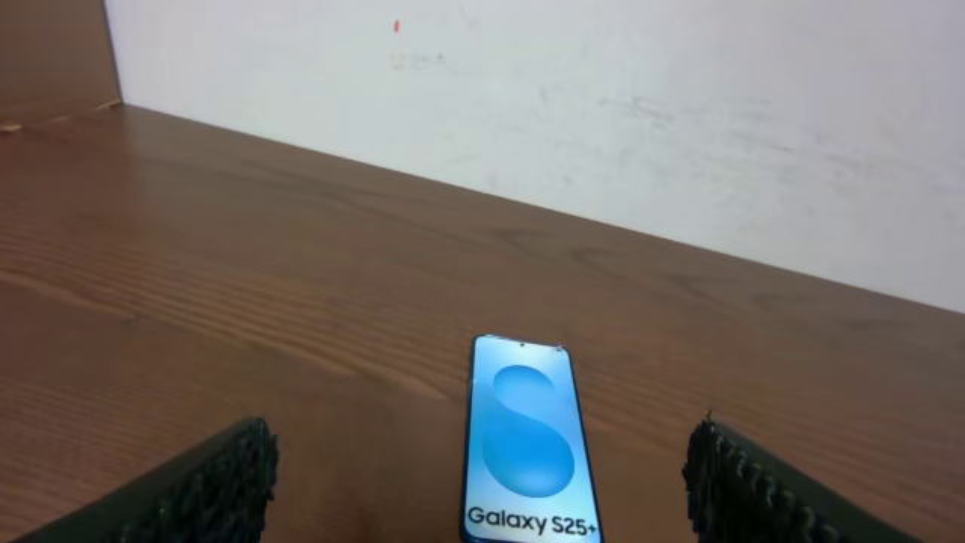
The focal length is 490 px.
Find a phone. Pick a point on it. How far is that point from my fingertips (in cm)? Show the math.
Where the fingertips would meet: at (481, 445), depth: about 9.5 cm
Phone: at (528, 475), depth: about 27.8 cm
Forward = object depth - fingertip depth = 27.8 - 9.5 = 18.3 cm
Right of the fingertips: about 2.5 cm
Down from the fingertips: about 8.3 cm
Straight-line distance = sqrt(forward^2 + right^2 + down^2) = sqrt(18.3^2 + 2.5^2 + 8.3^2) = 20.2 cm
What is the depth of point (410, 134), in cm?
59.8
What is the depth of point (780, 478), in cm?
6.9
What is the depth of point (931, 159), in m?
0.530
